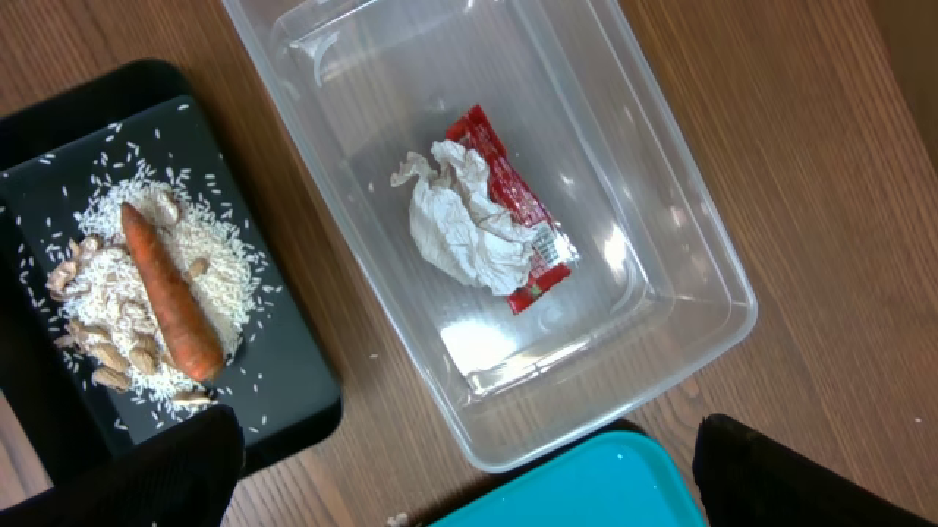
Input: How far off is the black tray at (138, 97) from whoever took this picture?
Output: 0.320 m
